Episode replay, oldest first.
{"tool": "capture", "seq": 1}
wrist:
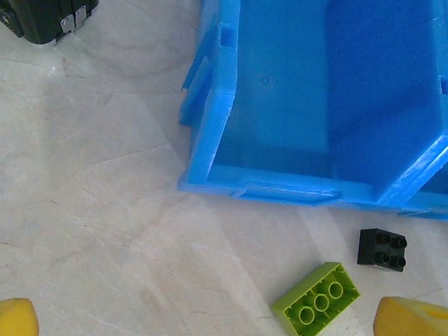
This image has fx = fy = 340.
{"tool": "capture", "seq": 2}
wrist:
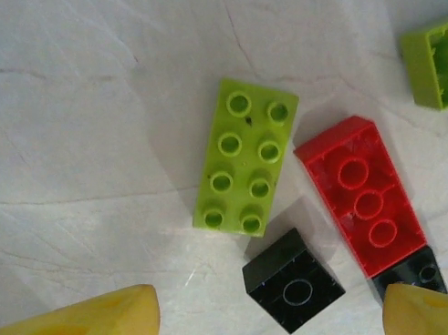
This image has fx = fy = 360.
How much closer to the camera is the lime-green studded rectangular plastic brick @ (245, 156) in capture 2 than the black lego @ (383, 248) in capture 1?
5.5 in
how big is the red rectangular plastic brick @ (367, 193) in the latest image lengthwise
2.6 in
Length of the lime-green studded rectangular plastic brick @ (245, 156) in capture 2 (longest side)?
2.5 in
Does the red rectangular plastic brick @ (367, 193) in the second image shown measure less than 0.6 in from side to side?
no
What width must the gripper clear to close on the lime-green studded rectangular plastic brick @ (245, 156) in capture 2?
1.3 in
